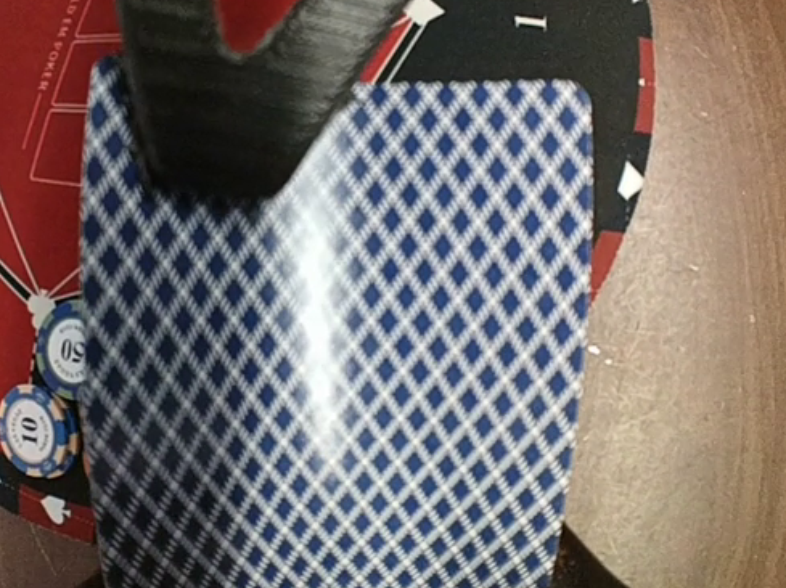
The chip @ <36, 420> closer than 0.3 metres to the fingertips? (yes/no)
yes
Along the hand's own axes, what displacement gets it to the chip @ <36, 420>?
left: 0.132 metres / down: 0.066 metres / forward: 0.075 metres
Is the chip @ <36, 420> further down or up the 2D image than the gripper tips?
up
